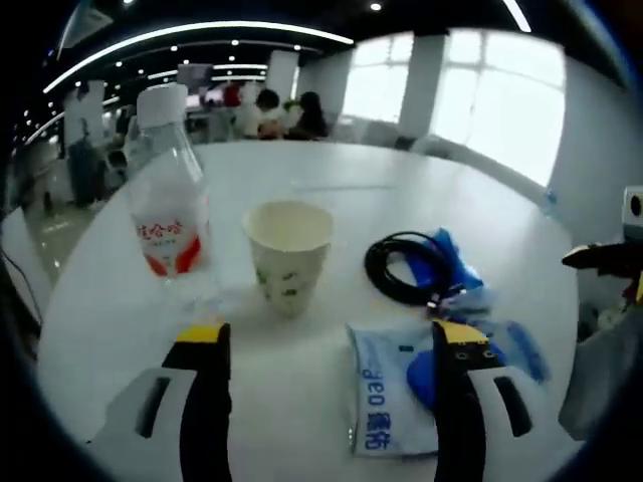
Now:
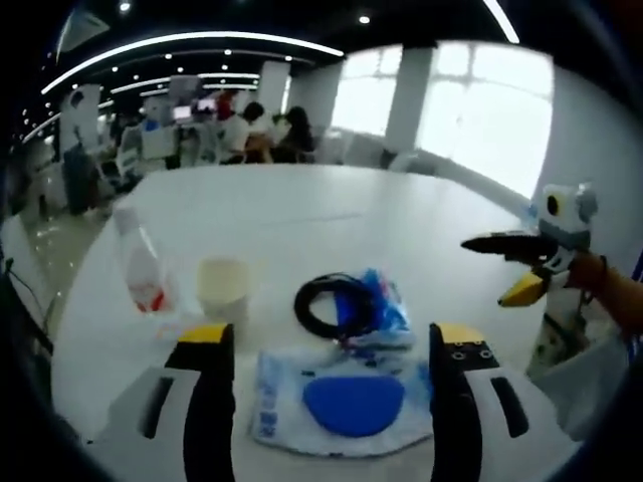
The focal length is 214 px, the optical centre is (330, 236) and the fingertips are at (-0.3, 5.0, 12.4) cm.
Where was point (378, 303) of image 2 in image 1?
[454, 264]
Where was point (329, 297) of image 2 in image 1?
[400, 258]
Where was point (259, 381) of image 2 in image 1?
[357, 366]
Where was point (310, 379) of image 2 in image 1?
[411, 355]
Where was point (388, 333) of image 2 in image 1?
[475, 294]
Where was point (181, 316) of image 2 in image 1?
[217, 291]
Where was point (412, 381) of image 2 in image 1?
[507, 344]
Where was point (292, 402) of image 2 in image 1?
[399, 389]
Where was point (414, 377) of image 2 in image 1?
[507, 339]
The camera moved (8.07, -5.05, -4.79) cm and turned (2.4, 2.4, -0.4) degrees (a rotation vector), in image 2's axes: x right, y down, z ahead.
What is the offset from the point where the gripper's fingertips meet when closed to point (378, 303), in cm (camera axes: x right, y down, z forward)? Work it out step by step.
Same point in image 1: (454, 264)
Lens distortion: too large to triangulate
Depth by eye ≈ 29.7 cm
Right of the camera ≈ 7.0 cm
Down from the camera ≈ 9.9 cm
From the fingertips = (right, down, depth) − fingertips = (7.0, 9.9, 29.7) − (-0.3, 5.0, 12.4) = (7.3, 4.9, 17.3) cm
Between the fingers? no
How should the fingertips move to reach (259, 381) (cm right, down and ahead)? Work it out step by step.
Same point in image 1: (357, 366)
Lens distortion: too large to triangulate
Depth by eye ≈ 16.5 cm
Right of the camera ≈ -6.9 cm
Down from the camera ≈ 14.1 cm
From the fingertips = (right, down, depth) − fingertips = (-6.9, 14.1, 16.5) − (-0.3, 5.0, 12.4) = (-6.6, 9.1, 4.1) cm
Between the fingers? no
